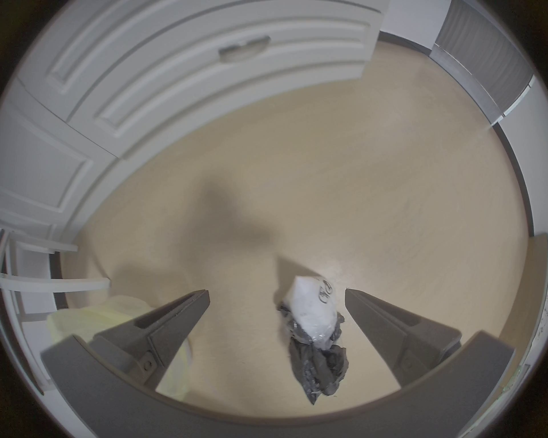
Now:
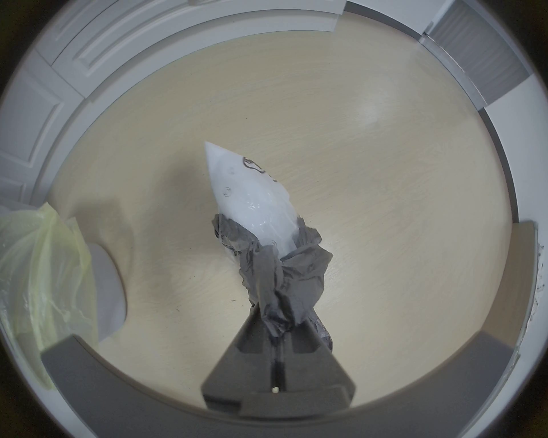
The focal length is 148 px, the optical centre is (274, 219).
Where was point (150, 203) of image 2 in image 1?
[218, 286]
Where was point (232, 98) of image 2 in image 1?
[283, 188]
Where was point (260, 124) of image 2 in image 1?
[311, 221]
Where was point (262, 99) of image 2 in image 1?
[310, 190]
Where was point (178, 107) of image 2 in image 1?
[229, 192]
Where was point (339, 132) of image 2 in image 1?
[375, 222]
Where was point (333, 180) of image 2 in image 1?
[368, 269]
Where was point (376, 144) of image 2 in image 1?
[405, 227]
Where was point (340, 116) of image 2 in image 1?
[377, 204]
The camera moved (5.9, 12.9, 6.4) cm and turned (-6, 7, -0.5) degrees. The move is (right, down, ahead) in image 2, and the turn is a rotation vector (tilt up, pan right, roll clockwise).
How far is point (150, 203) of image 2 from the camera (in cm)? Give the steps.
Same point in image 1: (218, 286)
Lens distortion: too large to triangulate
Depth ≈ 19.5 cm
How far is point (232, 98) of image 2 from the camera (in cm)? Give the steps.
Same point in image 1: (283, 188)
Lens distortion: too large to triangulate
Depth ≈ 21.6 cm
